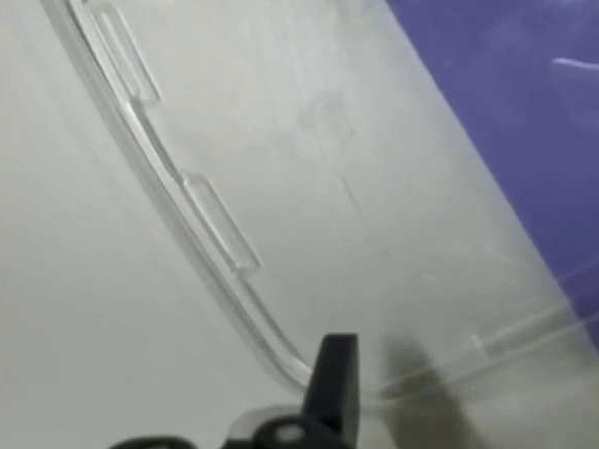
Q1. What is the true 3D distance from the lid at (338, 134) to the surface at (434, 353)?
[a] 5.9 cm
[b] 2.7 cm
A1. a

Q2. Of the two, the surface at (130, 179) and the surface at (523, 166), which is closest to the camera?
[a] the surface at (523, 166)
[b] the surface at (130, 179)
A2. a

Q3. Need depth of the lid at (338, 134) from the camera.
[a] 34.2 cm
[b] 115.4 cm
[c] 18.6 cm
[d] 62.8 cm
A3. c

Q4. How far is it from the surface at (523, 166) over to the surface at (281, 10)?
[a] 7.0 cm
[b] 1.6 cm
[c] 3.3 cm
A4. a

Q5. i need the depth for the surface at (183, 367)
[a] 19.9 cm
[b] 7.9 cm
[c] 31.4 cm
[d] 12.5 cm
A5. a

